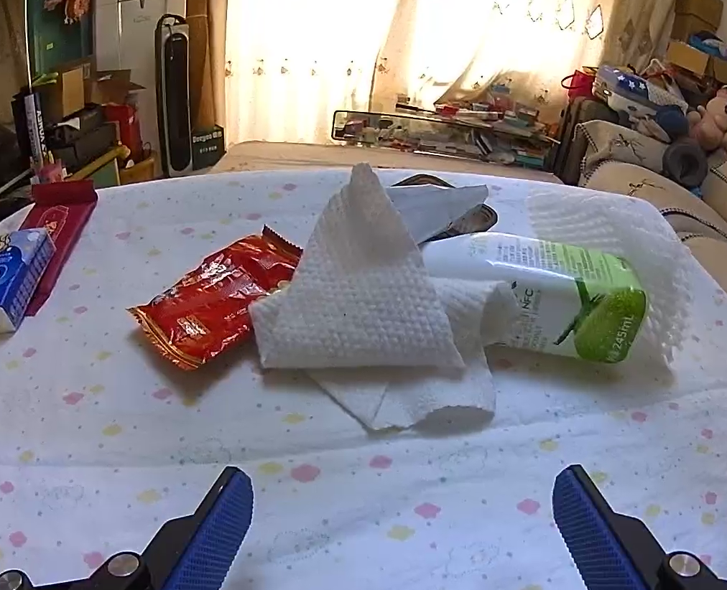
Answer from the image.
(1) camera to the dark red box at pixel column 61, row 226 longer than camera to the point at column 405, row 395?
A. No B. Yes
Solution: B. Yes
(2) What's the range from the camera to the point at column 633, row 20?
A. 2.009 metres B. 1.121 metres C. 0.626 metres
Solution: A. 2.009 metres
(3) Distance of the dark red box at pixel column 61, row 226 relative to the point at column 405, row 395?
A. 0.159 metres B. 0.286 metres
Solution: B. 0.286 metres
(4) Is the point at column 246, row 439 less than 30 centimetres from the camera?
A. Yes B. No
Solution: A. Yes
